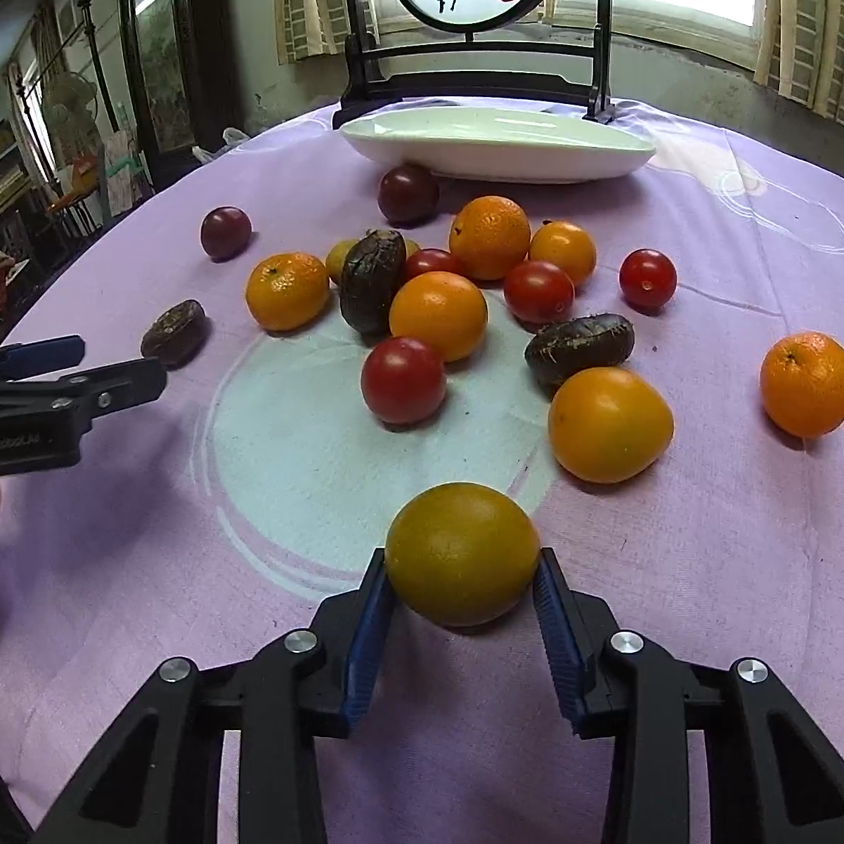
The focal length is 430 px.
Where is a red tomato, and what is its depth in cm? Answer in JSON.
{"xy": [402, 379], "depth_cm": 14.1}
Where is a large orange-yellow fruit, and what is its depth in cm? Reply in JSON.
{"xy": [608, 424], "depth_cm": 12.1}
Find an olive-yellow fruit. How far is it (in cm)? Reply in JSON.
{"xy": [462, 553], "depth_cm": 9.6}
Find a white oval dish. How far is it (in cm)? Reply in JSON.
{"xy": [497, 145], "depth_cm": 20.0}
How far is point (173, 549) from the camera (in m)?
0.13
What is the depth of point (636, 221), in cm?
24.7
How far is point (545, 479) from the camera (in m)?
0.14
